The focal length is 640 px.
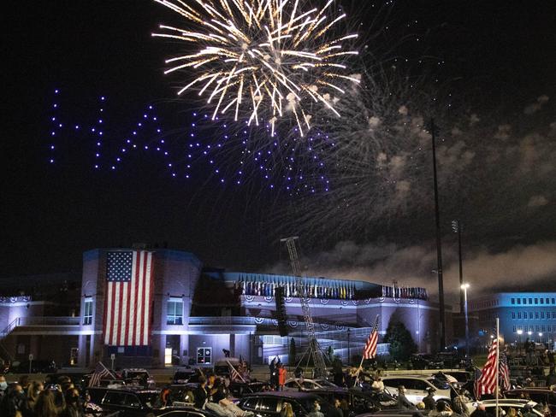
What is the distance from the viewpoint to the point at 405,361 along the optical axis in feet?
182

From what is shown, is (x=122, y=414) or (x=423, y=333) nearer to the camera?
(x=122, y=414)

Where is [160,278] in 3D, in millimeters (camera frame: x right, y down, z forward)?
(-9434, 5592, 51406)

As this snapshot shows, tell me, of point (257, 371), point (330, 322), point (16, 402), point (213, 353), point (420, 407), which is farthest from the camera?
point (330, 322)

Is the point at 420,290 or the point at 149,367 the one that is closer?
the point at 149,367

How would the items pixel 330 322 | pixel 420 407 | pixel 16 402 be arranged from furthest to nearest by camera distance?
pixel 330 322, pixel 420 407, pixel 16 402

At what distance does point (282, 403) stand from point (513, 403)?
19.7 feet

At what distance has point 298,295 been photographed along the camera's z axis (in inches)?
2584

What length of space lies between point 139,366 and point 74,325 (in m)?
6.57

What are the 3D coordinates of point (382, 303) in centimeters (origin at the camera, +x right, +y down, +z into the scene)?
(1066, 970, 6519)

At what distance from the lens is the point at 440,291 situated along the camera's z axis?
142ft

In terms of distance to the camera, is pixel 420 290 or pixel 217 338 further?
pixel 420 290

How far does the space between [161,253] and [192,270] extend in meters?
4.84

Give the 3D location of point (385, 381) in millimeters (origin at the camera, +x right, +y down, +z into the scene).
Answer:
(3910, 6309, 23344)

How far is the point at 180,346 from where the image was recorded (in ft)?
172

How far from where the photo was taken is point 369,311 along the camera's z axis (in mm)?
66500

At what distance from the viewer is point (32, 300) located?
2296 inches

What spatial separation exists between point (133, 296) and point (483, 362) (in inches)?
1098

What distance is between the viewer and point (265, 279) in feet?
217

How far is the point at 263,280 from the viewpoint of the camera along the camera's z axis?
216ft

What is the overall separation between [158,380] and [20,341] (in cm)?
2041

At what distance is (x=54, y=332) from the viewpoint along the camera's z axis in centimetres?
5172

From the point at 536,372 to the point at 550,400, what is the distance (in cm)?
1259
